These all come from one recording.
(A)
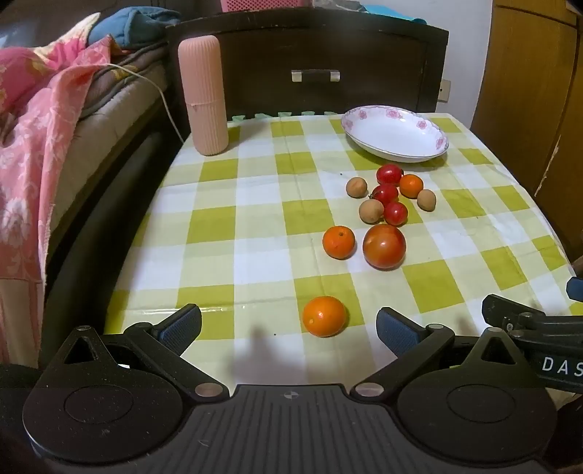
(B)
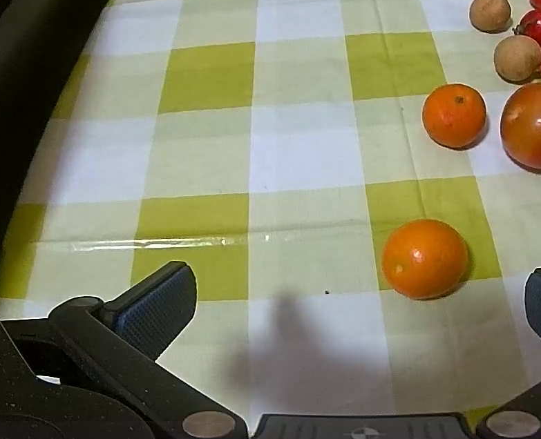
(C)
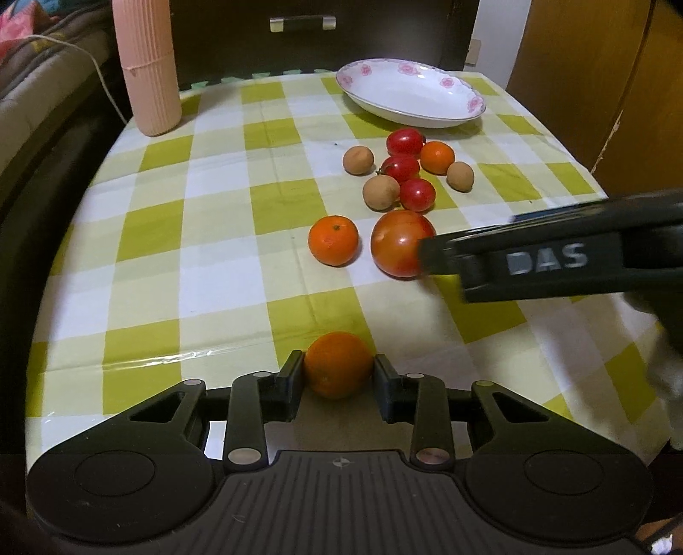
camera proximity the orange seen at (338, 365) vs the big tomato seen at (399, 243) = orange
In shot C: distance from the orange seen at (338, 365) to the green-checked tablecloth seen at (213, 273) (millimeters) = 113
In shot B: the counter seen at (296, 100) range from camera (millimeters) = 283
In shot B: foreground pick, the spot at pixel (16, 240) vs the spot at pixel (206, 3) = spot at pixel (16, 240)
